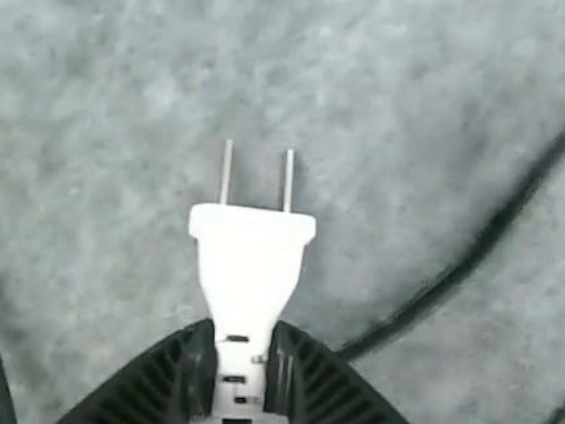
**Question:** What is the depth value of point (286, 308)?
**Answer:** About 144 mm from the camera.

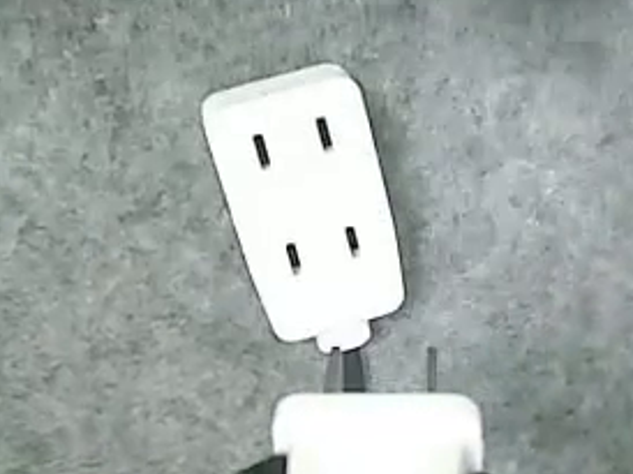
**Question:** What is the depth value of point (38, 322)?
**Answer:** About 224 mm from the camera.

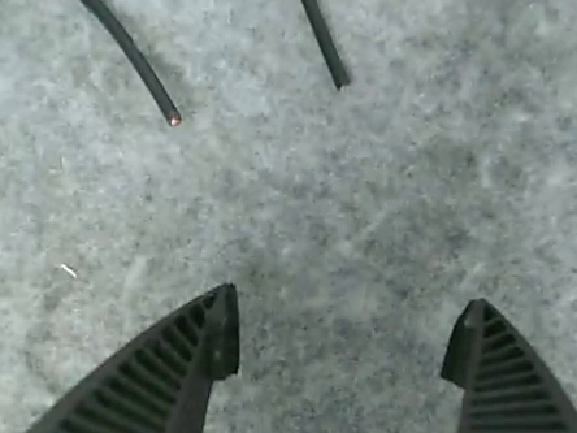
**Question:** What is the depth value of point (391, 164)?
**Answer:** About 141 mm from the camera.

